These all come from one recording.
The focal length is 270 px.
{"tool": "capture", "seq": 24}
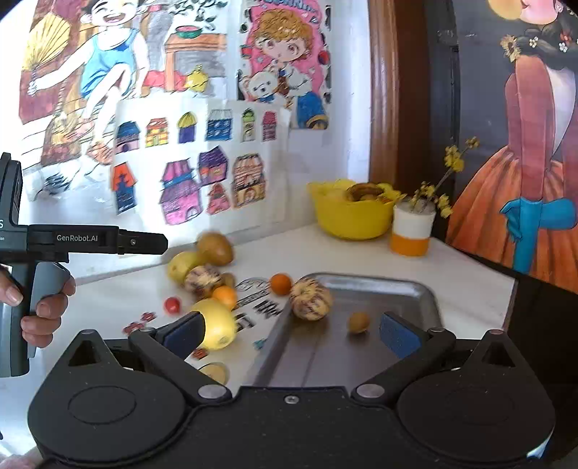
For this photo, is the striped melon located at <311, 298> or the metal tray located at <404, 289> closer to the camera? The striped melon
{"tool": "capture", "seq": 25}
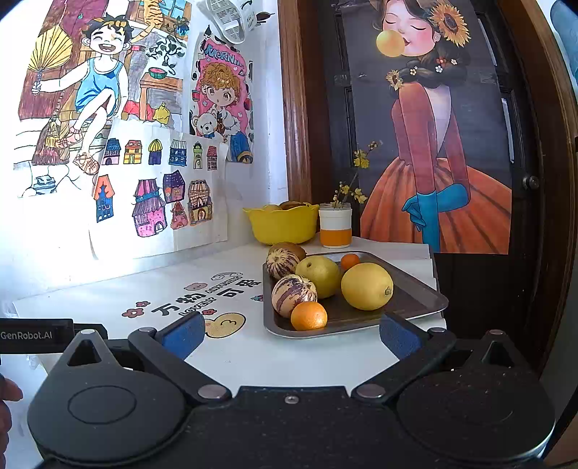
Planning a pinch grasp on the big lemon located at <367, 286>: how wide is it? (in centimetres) Around 5.3 cm
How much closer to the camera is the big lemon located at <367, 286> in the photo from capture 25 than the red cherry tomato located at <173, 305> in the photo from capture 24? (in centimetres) 5.1 cm
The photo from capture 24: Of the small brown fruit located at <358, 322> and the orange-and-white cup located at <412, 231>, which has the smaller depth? The small brown fruit
